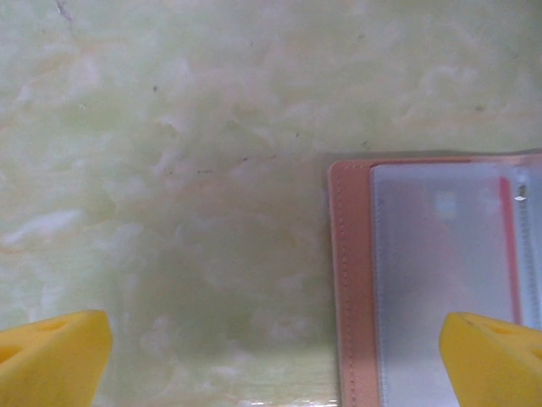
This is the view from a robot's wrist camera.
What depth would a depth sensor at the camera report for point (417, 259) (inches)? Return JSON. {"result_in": 5.0}
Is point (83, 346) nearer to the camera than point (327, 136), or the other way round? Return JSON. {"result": "point (83, 346)"}
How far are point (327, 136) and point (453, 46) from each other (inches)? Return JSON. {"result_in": 2.8}
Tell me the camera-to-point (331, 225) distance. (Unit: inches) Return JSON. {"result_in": 5.3}
